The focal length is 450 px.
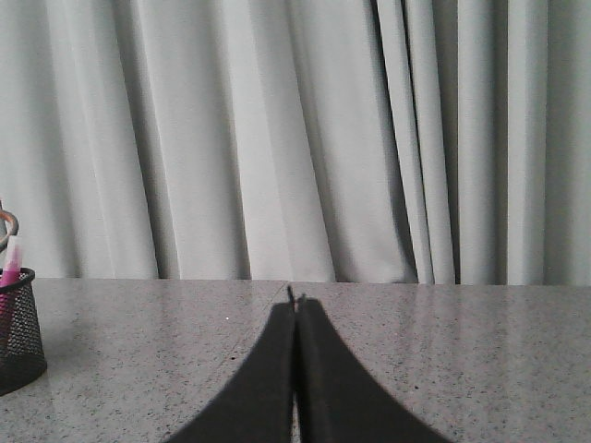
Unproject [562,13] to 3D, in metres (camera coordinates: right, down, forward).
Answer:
(0.321, -0.242, 0.554)

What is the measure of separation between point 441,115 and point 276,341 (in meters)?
0.579

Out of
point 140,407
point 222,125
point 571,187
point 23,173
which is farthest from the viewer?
point 23,173

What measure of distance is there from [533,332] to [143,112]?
60.6 cm

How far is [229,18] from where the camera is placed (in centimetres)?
62.3

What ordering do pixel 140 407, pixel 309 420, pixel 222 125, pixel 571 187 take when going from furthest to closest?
pixel 222 125 → pixel 571 187 → pixel 140 407 → pixel 309 420

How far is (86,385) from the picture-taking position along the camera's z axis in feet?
1.333

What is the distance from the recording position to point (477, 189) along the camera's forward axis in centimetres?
60.6

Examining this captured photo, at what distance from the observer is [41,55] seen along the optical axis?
728 mm

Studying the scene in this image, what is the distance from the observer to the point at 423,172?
613 mm

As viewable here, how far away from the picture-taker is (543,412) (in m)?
0.329

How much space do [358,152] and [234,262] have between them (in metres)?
0.256

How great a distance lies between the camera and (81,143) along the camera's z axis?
2.439ft

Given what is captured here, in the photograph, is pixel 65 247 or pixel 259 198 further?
pixel 65 247

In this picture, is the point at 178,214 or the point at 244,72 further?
the point at 178,214

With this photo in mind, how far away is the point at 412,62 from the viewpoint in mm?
597

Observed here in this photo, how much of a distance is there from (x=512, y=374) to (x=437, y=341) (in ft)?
0.258

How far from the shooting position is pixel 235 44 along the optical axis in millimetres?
625

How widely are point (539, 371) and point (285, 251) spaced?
36.2 cm

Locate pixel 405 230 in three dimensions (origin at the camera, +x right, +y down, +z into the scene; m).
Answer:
(0.154, 0.026, 0.650)

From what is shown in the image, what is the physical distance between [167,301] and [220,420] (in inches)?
22.50

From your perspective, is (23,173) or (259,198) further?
(23,173)

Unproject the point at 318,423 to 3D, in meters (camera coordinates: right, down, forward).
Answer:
(0.003, 0.030, 0.064)
